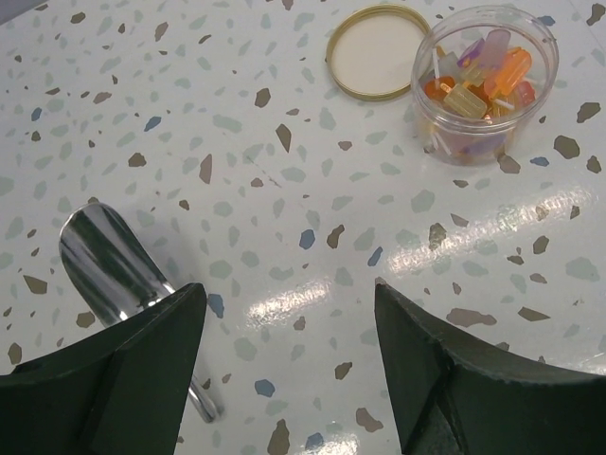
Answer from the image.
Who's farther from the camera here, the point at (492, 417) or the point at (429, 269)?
the point at (429, 269)
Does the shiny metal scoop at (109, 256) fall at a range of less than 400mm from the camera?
yes
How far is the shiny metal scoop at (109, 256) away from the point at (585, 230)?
329mm
